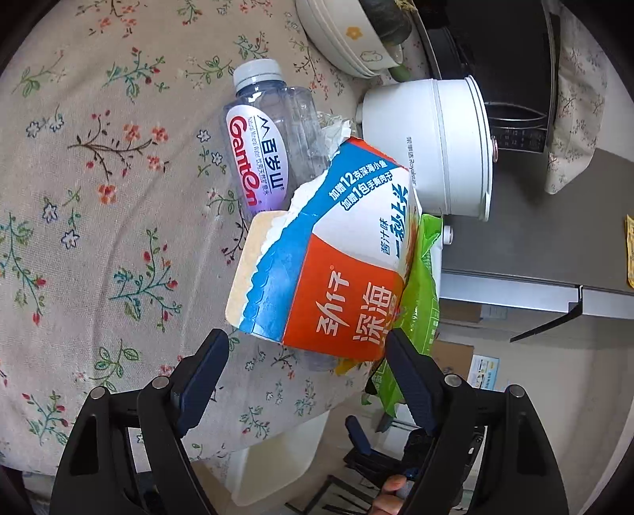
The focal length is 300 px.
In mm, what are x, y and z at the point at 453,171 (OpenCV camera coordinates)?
(180, -120, 251)

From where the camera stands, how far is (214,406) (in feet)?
0.513

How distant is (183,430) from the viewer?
0.170 ft

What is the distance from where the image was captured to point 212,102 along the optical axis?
13.2 centimetres

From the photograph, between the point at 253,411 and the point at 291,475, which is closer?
the point at 253,411

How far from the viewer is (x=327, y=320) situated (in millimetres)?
125

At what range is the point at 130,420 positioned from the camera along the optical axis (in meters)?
0.048

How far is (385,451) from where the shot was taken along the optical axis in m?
2.294

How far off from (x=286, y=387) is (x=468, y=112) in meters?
0.380

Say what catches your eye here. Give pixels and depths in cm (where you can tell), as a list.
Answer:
- white pot (440, 146): 24.2 cm
- dark squash (388, 20)
- green snack bag (422, 300): 16.5 cm
- clear Ganten bottle (265, 146)

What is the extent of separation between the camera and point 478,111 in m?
0.199

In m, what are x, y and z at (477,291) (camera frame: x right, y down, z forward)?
(0.412, 0.059, 0.498)

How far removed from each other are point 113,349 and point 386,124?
1.174 feet

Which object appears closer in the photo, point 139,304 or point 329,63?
point 139,304

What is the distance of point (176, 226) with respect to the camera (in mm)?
129

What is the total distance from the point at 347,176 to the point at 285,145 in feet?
0.132

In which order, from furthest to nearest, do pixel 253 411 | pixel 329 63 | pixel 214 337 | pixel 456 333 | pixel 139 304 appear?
1. pixel 456 333
2. pixel 329 63
3. pixel 253 411
4. pixel 139 304
5. pixel 214 337

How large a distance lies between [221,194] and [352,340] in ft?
0.407
